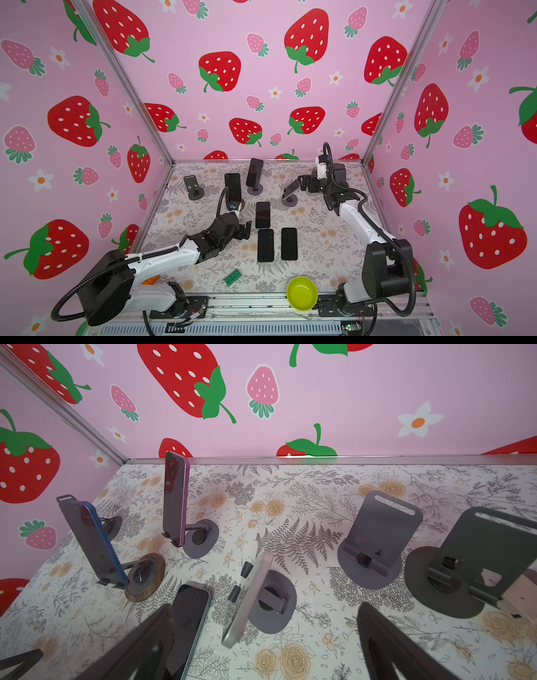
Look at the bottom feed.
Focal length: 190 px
(1) how far do I still have to push forward to be even with the phone located at [250, 596]
(1) 2 centimeters
(2) 3 centimeters
Solution: 2
(2) Side offset from my fingertips to the phone located at [250, 596]? No need to be exact.
Solution: Left 1 centimeter.
